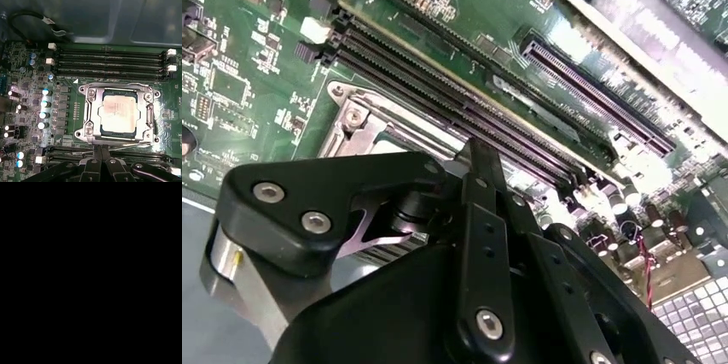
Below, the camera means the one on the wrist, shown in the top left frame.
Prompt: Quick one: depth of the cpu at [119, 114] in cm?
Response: 17.9 cm

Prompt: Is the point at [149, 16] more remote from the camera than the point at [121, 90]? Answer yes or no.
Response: no

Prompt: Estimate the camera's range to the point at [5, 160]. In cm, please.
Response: 18.2 cm

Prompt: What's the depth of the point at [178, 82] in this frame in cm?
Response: 19.2 cm

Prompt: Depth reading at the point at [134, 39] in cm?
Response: 19.0 cm

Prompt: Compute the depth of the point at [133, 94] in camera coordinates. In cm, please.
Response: 18.8 cm

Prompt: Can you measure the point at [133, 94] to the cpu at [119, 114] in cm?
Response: 3.2 cm

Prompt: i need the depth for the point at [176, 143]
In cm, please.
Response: 17.9 cm

